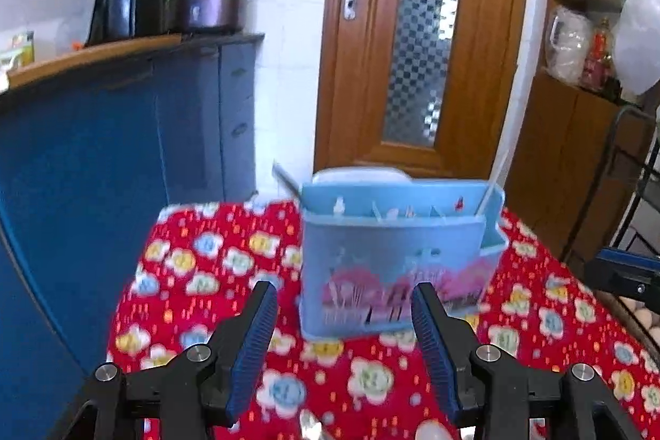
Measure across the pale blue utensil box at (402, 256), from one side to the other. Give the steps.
Physical size: about 14.1 cm
Edge pixels: (401, 182), (404, 329)
Size in the image = sqrt((404 - 401)^2 + (329 - 182)^2) = 147 px
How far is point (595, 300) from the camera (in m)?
0.35
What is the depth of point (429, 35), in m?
1.26
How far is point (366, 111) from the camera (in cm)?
144.0
